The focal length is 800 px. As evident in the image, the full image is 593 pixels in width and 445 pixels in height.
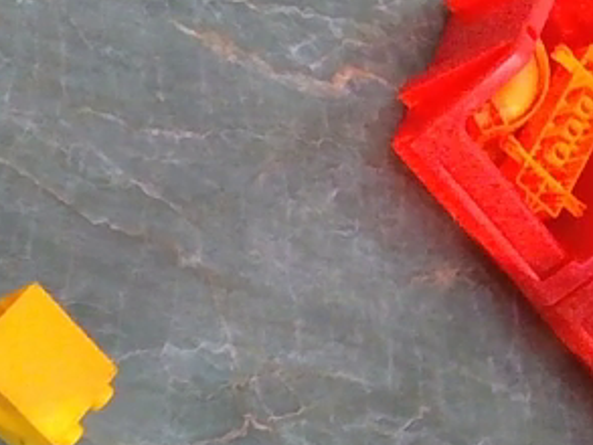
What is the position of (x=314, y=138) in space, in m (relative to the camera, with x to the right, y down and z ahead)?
(0.008, -0.039, 0.379)

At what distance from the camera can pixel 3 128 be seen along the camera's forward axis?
0.269m

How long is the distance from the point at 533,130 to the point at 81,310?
10.66 inches

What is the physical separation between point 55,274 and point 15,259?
15mm

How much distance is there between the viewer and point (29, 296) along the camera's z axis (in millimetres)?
226

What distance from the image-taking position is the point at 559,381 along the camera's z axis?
1.527 ft

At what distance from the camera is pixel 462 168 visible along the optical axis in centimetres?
38.5

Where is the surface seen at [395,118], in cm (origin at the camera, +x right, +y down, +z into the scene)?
(5.0, -5.4, 42.7)

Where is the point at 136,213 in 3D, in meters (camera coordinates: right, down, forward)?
(-0.061, -0.003, 0.299)

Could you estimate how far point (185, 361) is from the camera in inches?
11.64

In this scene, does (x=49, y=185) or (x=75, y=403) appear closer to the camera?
(x=75, y=403)

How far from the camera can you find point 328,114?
39.1cm

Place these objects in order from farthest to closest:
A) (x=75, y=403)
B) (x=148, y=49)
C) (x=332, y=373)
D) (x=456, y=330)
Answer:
(x=456, y=330) → (x=332, y=373) → (x=148, y=49) → (x=75, y=403)

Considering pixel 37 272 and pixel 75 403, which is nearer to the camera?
pixel 75 403

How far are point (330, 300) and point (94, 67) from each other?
0.144 m

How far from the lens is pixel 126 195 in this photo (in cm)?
29.8

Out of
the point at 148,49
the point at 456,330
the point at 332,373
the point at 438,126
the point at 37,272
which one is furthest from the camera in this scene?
the point at 456,330

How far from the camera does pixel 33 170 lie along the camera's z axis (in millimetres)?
273

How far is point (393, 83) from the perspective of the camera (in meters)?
0.433

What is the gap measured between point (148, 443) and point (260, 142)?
0.469 feet

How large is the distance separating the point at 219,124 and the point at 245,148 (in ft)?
0.053
